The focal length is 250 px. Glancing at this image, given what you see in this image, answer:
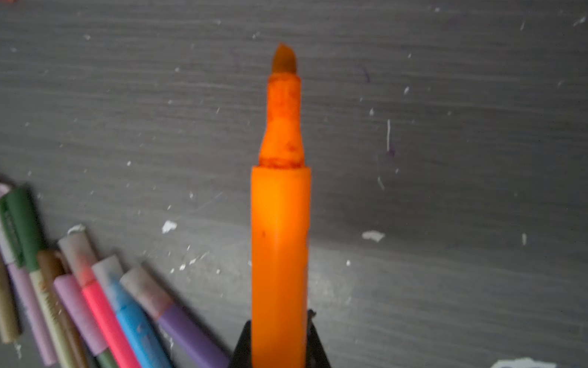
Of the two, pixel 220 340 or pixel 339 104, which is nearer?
pixel 339 104

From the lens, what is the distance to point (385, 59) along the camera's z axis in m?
0.15

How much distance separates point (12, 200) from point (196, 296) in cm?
14.7

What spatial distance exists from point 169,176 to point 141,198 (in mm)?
26

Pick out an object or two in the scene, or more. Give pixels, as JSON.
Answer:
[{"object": "orange pen", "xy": [280, 235]}]

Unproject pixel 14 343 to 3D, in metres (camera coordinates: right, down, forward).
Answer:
(-0.235, 0.126, 0.192)

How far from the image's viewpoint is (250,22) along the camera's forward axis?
5.95 inches

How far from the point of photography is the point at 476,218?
0.15 meters

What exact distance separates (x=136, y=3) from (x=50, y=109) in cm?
9.4

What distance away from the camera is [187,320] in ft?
0.55

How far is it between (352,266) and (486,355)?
9.3 cm

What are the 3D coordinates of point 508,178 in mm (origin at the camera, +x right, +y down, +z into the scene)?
(119, -2, 147)

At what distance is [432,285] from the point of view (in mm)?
156

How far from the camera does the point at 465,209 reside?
150 mm

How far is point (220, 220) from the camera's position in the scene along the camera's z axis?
6.50 inches

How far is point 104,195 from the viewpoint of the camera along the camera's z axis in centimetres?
17.2
